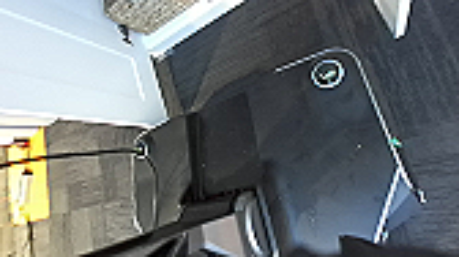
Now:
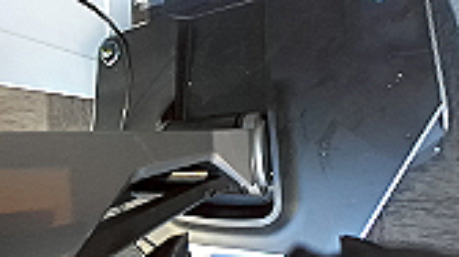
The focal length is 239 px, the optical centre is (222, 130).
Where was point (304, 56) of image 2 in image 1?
[282, 137]
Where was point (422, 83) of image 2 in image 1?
[378, 150]
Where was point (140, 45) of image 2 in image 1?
[162, 140]
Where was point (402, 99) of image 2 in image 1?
[366, 166]
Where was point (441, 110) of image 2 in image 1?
[399, 171]
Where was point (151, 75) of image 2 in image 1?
[172, 163]
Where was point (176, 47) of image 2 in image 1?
[187, 140]
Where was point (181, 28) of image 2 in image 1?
[190, 122]
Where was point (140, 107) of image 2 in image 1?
[167, 191]
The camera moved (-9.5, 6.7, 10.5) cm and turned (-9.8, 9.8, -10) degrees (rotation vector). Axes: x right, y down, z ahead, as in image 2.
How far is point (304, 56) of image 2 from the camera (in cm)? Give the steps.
In image 1: (282, 137)
Lens distortion: small
With the camera's turn undone = (282, 137) rotated by (9.8, -9.8, 10) degrees = (242, 103)
Disparity in x = 242 - 304 = -62 px
Pixels from centre = 242 - 222 = 20 px
Depth = (focal length × move right - pixels from centre × move ahead) / disparity = (239 × (-9.5) - 20 × 10.5) / (-62) = (-2270.5 - 210) / (-62) = -2480.5 / (-62) = 40.0 cm
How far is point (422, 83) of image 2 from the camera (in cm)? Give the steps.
In image 1: (378, 150)
Lens distortion: small
With the camera's turn undone = (378, 150) rotated by (9.8, -9.8, 10) degrees = (323, 130)
Disparity in x = 323 - 422 = -99 px
Pixels from centre = 323 - 222 = 101 px
Depth = (focal length × move right - pixels from centre × move ahead) / disparity = (239 × (-9.5) - 101 × 10.5) / (-99) = (-2270.5 - 1060.5) / (-99) = -3331 / (-99) = 33.6 cm
